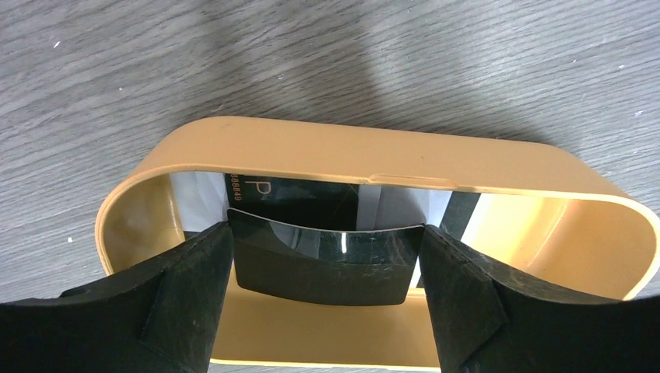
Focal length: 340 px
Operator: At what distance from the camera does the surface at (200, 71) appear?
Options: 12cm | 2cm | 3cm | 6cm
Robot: 12cm
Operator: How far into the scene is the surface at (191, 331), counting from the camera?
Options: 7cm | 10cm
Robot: 10cm
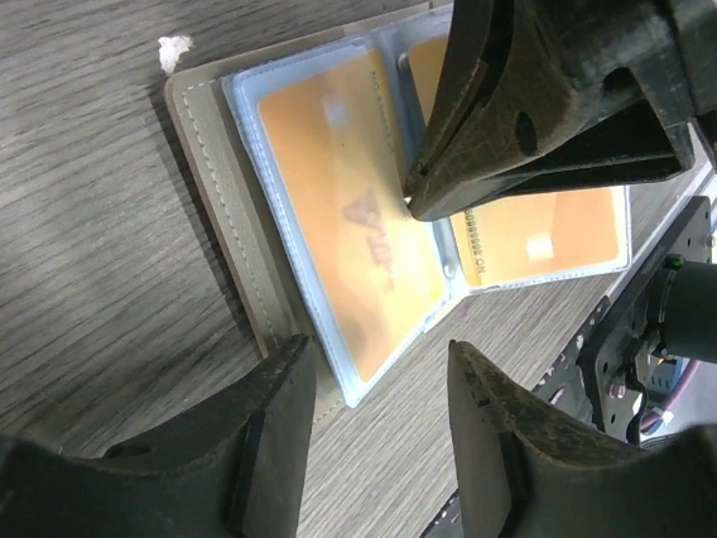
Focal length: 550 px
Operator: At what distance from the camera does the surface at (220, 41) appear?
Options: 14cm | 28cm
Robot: 14cm
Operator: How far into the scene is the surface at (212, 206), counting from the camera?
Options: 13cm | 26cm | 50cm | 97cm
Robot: 13cm
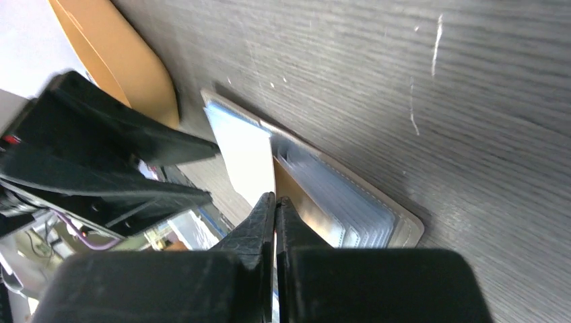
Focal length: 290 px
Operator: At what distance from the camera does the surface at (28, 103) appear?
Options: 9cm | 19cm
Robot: 19cm
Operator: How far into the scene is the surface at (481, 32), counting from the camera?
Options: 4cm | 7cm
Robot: 7cm
